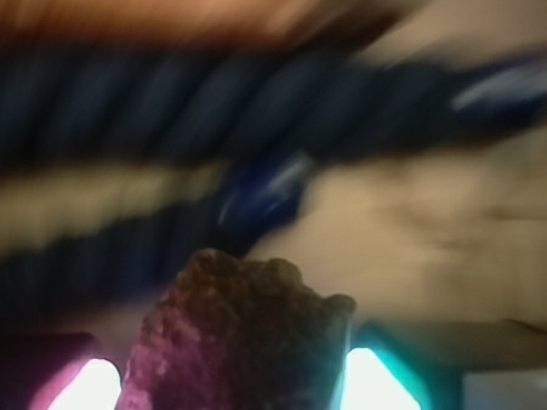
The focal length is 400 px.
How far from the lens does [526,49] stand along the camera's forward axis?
100mm

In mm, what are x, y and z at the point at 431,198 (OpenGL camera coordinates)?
(39, 2, -103)

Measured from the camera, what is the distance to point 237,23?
98 mm

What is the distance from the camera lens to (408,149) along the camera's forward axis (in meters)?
0.10

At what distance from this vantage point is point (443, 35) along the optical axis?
10.0cm

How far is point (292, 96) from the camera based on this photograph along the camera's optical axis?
100 millimetres

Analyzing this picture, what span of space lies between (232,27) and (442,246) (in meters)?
0.07

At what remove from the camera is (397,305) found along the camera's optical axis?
10.0cm

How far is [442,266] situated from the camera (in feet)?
0.33

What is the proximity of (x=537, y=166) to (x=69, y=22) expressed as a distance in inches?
4.76

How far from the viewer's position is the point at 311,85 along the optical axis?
0.10m

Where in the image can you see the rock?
(238, 389)

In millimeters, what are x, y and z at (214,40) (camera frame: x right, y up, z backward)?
(-14, 40, -97)

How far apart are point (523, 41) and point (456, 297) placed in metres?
0.06

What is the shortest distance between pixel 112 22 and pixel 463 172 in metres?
0.09
